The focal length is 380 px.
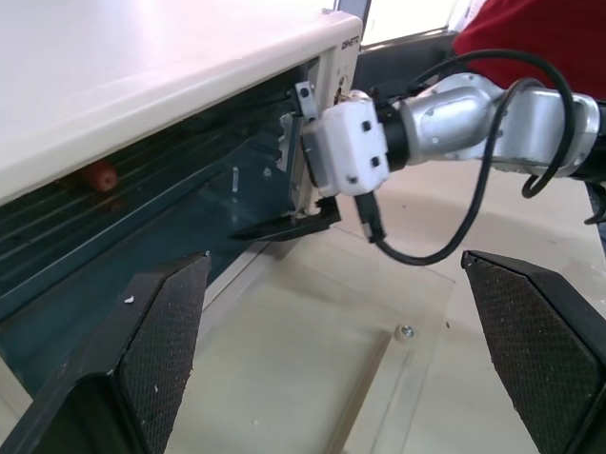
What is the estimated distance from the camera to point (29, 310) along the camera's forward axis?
0.772 feet

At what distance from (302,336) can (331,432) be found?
70 mm

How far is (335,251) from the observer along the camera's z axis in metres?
0.36

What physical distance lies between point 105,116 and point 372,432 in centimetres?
22.9

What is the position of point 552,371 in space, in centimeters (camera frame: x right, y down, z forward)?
(4.6, 2.7, 6.8)

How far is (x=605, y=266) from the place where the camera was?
1.333 feet

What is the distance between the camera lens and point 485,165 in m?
0.25

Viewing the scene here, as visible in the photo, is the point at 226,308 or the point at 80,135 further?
the point at 226,308

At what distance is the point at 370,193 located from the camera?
0.764 feet

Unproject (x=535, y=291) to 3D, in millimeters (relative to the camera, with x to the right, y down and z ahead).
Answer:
(46, 13, 74)

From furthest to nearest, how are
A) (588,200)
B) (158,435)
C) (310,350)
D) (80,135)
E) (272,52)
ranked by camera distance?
1. (588,200)
2. (310,350)
3. (272,52)
4. (80,135)
5. (158,435)

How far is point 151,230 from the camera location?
12.49 inches

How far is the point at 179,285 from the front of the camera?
0.273ft

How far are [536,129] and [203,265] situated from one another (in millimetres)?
243

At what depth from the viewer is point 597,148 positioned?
24.9 cm

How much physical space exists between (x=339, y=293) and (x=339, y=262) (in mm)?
37

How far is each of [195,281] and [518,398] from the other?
77mm

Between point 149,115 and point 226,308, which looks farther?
point 226,308

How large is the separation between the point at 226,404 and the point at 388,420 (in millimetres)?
105

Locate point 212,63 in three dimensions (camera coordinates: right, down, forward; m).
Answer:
(-0.042, -0.076, 0.172)

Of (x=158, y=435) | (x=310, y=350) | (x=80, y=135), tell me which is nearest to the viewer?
(x=158, y=435)

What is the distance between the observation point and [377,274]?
340mm

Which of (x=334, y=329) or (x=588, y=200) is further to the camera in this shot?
(x=588, y=200)
